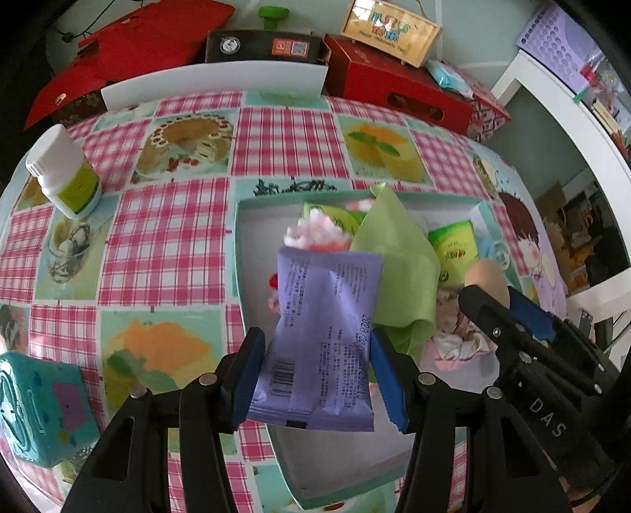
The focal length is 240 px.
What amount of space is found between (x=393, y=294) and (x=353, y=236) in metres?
0.050

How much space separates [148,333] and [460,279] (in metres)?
0.262

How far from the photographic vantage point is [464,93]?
1.209 feet

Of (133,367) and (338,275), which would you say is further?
(133,367)

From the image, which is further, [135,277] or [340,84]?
[340,84]

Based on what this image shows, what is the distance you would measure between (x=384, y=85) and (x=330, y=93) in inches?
4.39

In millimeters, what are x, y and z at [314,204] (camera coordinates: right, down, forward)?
(0, -55, 193)

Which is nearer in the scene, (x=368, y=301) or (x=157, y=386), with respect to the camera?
(x=368, y=301)

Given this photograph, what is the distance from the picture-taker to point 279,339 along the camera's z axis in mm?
104

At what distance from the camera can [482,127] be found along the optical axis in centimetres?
48.4

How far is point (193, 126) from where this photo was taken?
0.228 metres

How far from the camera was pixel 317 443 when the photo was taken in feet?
0.484

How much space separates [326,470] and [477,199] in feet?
1.094

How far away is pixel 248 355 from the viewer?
0.090m

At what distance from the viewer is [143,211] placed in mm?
186

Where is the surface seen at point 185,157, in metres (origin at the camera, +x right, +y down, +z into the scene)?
(-0.138, -0.123, 0.214)

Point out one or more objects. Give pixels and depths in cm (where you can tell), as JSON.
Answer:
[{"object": "green cloth", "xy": [398, 268], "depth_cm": 15.9}, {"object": "white bottle", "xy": [63, 174]}, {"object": "purple snack packet", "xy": [322, 336], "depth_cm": 10.5}, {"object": "teal tray", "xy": [237, 253], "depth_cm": 16.3}]

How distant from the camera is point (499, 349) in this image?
9.2 cm
